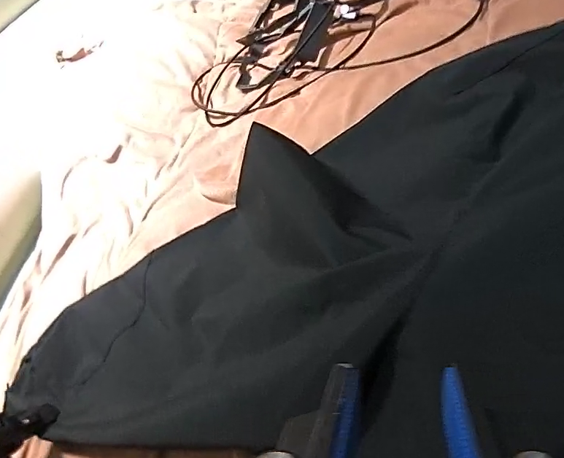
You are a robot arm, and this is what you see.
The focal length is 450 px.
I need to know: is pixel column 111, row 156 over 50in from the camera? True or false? False.
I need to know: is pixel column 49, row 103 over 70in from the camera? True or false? False.
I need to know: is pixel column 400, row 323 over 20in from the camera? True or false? False.
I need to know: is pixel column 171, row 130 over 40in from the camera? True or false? False.
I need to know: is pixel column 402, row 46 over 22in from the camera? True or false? False.
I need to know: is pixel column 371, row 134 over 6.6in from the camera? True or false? True.
